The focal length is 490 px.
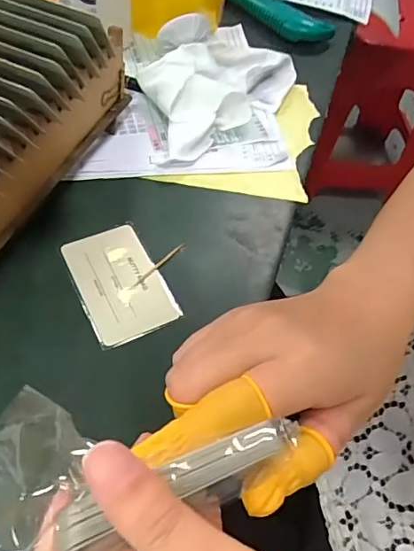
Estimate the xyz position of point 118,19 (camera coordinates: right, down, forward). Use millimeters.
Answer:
(-101, -291, 545)

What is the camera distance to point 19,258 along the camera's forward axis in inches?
12.97

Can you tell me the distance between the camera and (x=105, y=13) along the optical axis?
52.3 centimetres

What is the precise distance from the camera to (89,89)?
0.36 meters

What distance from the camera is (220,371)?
21.3 centimetres

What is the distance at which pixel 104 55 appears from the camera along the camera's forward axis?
1.142 ft

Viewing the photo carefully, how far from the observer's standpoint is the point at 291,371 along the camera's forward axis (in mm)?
206

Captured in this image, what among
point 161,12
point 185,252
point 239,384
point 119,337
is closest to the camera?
point 239,384

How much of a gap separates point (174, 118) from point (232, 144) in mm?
54

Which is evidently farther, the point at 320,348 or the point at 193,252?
the point at 193,252

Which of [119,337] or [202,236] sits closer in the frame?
[119,337]

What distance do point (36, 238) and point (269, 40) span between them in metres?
0.32

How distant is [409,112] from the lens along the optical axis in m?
1.54

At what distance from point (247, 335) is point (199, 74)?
27.8cm

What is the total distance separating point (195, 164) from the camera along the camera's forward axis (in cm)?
39.6

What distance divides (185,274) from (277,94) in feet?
0.74

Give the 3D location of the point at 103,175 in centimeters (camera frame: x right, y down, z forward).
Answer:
(-8.2, -7.8, 38.0)

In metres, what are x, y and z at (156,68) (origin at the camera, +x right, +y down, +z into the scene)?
(-0.044, -0.179, 0.418)

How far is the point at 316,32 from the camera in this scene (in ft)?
1.68

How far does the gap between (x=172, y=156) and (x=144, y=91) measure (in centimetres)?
7.8

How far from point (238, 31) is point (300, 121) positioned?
139 millimetres

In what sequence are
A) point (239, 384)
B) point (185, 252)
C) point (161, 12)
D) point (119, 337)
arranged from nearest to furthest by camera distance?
point (239, 384), point (119, 337), point (185, 252), point (161, 12)

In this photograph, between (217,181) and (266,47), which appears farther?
(266,47)
